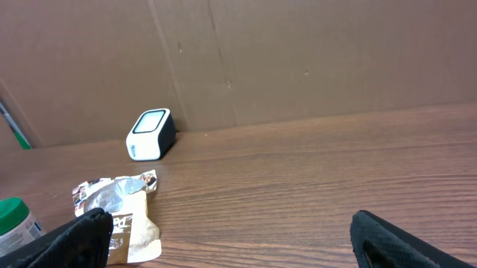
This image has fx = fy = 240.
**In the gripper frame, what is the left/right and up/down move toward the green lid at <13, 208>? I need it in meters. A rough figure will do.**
0.32 m to the left, then 0.17 m down

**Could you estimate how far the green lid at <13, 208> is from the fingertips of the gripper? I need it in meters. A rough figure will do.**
0.41 m

